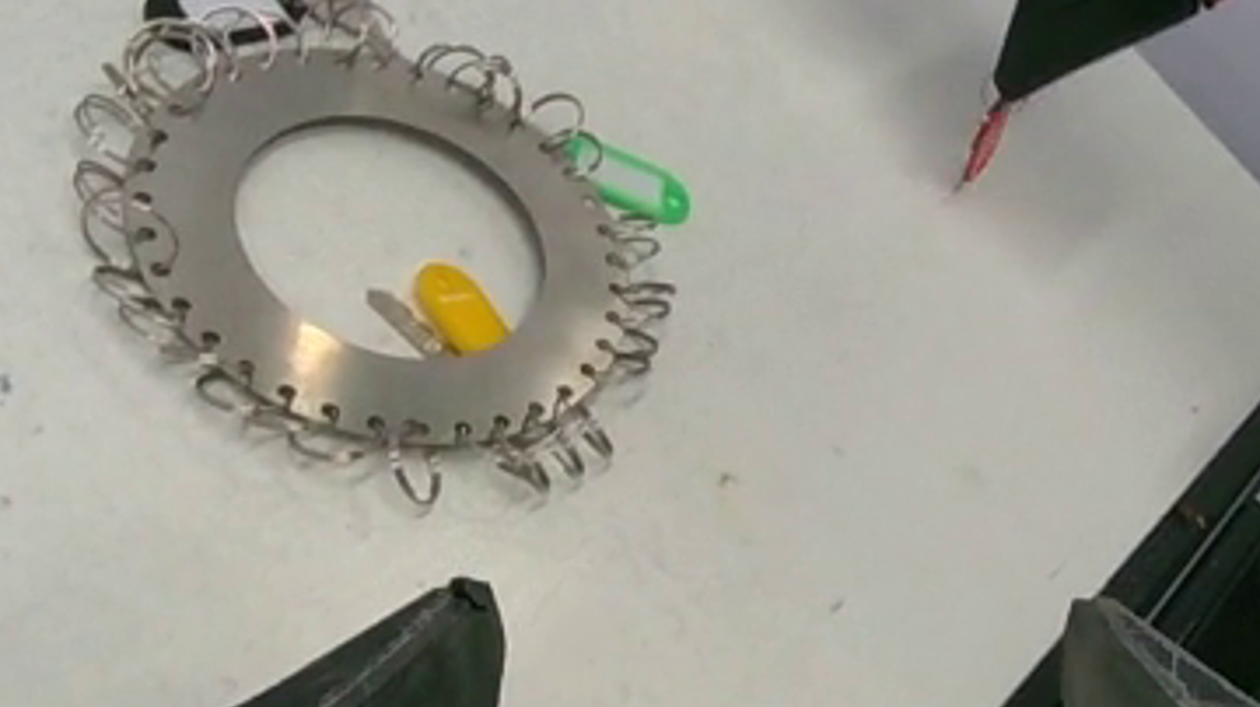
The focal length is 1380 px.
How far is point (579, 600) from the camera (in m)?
0.362
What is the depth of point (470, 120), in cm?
42.1
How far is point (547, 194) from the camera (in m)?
0.420
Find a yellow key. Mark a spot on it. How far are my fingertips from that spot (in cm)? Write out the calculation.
Where the fingertips would meet: at (772, 622), depth: about 14.9 cm
Yellow key: at (449, 299), depth: about 38.6 cm
Ahead = object depth - fingertip depth = 38.6 - 14.9 = 23.7 cm
Right of the fingertips: about -9.8 cm
Down from the fingertips: about -6.3 cm
Distance = sqrt(ahead^2 + right^2 + down^2) = sqrt(23.7^2 + (-9.8)^2 + (-6.3)^2) = 26.4 cm
